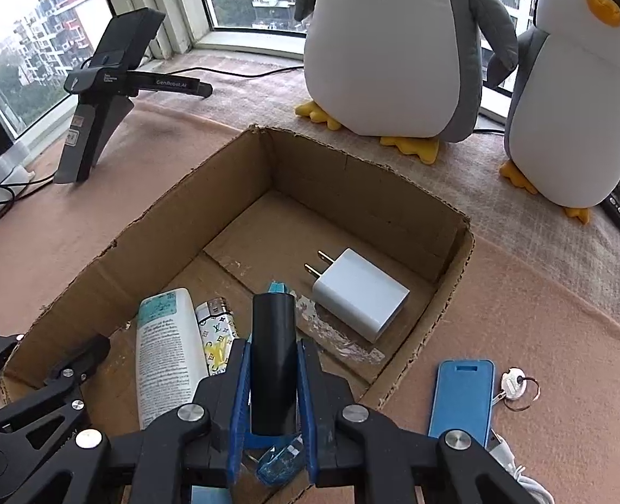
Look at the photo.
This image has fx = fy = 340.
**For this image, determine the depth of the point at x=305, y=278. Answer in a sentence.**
Relative to the camera, the point at x=305, y=278 sits at a depth of 222mm.

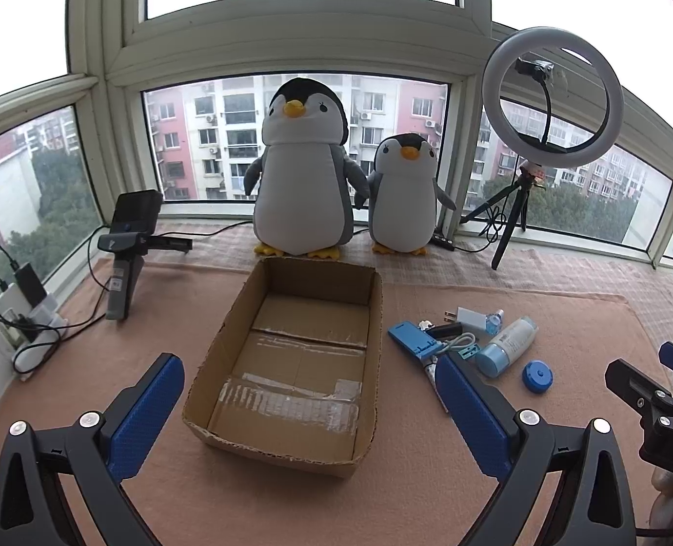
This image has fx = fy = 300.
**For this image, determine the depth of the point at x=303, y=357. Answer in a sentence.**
Relative to the camera, the point at x=303, y=357 sits at a depth of 355mm.

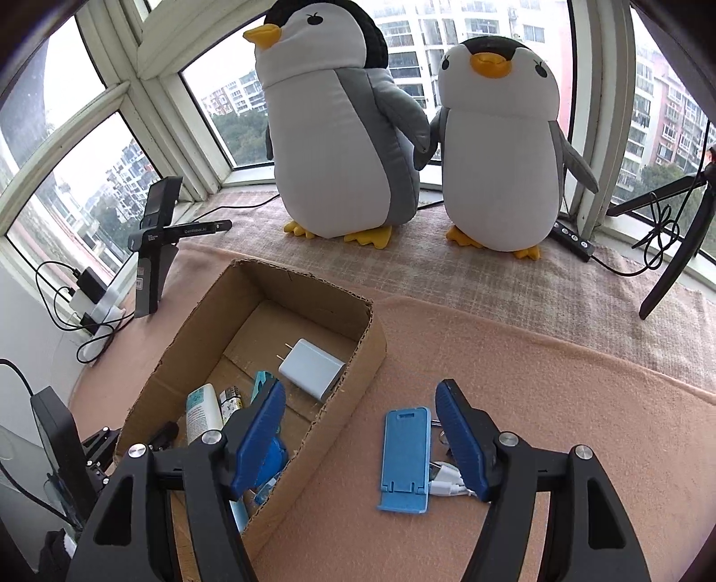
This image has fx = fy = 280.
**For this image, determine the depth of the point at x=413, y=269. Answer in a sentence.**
Relative to the camera, the point at x=413, y=269 sits at a depth of 276mm.

